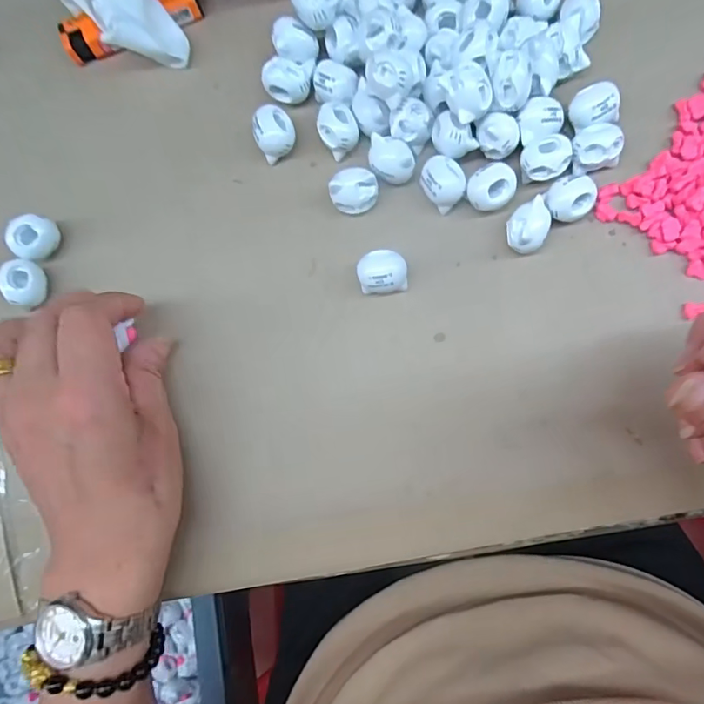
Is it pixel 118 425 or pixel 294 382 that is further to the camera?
pixel 294 382

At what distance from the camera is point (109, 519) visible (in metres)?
0.225

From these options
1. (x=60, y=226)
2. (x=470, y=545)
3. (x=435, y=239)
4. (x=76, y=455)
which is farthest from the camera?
(x=60, y=226)

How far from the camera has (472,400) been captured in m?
0.264

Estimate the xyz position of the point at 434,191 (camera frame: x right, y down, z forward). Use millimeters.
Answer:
(45, -82, 273)

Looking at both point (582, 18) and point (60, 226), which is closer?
point (582, 18)

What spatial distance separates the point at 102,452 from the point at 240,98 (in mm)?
220

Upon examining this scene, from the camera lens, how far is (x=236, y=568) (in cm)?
26.6

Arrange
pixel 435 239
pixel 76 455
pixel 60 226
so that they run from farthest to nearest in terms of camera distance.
1. pixel 60 226
2. pixel 435 239
3. pixel 76 455

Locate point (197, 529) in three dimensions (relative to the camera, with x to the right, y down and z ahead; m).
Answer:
(-0.081, 0.096, 0.266)

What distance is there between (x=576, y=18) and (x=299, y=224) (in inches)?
7.05

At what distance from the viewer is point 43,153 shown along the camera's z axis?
339 mm

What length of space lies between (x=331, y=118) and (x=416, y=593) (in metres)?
0.304

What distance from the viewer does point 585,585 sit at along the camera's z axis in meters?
0.290

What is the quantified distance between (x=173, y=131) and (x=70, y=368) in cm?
17.2

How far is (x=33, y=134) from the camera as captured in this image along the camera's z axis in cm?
34.3

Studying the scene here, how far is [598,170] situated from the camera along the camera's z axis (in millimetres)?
274

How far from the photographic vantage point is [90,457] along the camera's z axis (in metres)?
0.221

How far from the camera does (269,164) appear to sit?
1.003 feet

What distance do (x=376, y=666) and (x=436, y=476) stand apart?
13.8 cm

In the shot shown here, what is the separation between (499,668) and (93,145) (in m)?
0.387

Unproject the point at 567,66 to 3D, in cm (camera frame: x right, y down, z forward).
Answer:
(11.6, -14.8, 27.5)
